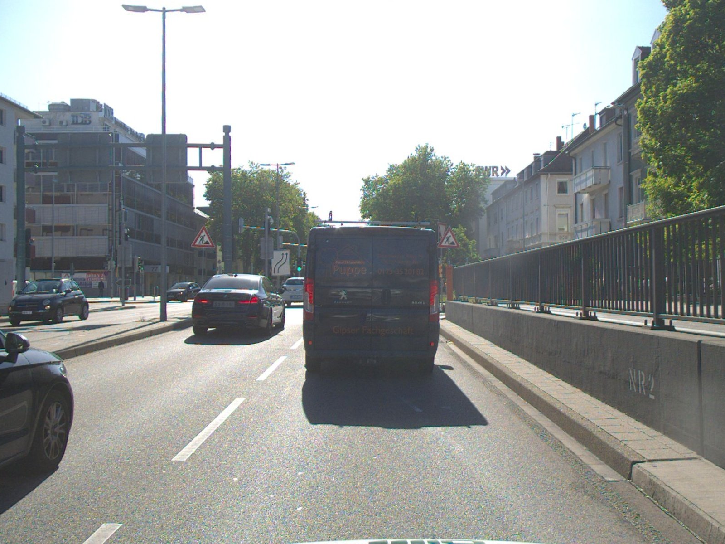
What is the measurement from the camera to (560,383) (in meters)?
9.10

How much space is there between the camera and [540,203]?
71342mm

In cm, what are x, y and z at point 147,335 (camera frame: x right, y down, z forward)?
(-492, 138, 1695)

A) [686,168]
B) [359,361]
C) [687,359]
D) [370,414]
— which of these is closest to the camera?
[687,359]

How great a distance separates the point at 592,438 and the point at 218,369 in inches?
263

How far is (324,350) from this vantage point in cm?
1044

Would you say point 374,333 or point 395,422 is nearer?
point 395,422

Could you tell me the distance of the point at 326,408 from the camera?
840cm

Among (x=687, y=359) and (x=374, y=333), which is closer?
(x=687, y=359)

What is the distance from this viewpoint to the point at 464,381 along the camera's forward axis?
10562 mm

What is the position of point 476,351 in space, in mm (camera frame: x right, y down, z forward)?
(2095, 1395, 13438)

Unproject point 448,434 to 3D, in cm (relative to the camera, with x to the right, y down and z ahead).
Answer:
(82, 149, 701)

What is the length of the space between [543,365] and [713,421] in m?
5.22

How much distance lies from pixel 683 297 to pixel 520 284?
690 cm

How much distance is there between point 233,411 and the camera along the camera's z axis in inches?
319

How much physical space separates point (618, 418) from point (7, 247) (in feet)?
188

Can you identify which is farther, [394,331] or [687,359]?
[394,331]

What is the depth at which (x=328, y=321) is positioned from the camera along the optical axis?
34.6 feet

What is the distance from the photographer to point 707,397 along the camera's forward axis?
5394mm

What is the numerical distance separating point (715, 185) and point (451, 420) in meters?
18.0

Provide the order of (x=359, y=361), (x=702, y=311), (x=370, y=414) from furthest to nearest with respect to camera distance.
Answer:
(x=359, y=361) > (x=370, y=414) > (x=702, y=311)

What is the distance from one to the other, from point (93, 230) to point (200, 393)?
75241 millimetres

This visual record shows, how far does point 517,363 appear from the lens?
11180 mm
